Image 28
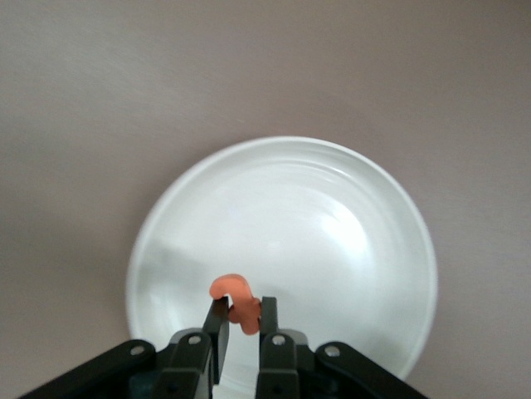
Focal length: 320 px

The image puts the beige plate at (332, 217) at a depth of 226 millimetres.
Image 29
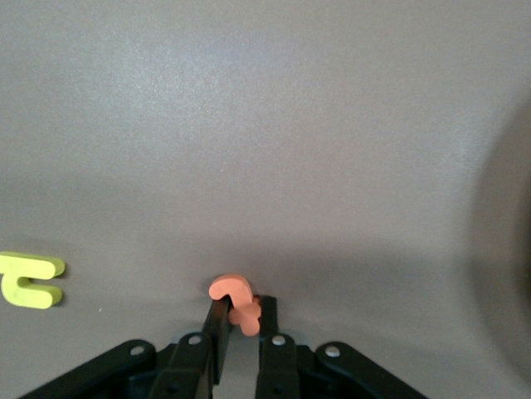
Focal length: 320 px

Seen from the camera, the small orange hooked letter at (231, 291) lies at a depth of 151 millimetres.
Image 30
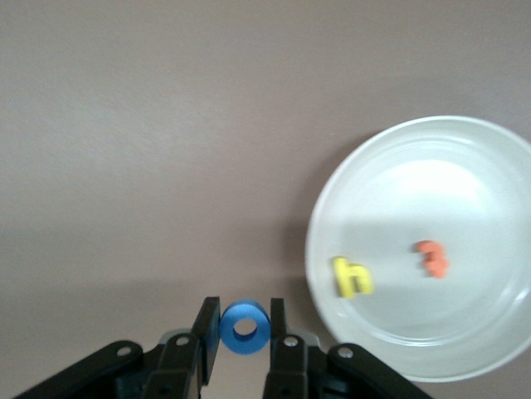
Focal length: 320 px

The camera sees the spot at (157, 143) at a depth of 253 millimetres.
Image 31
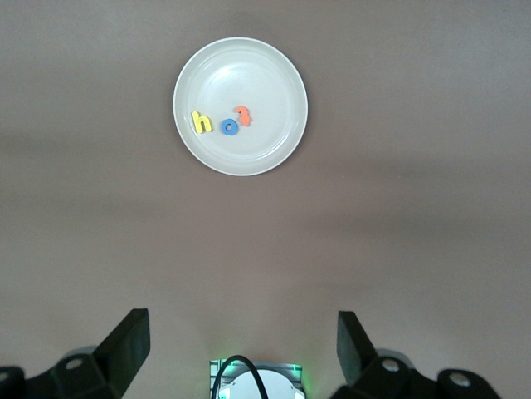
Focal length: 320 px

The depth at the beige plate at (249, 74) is 476 millimetres.
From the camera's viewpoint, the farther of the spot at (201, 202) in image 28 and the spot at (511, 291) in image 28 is the spot at (511, 291) in image 28.
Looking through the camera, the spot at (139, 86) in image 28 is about 213 millimetres away.
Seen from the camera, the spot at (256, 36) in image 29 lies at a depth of 152 millimetres.
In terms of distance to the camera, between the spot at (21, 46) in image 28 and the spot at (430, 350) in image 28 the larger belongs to the spot at (430, 350) in image 28.
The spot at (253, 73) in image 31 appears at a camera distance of 475 millimetres.
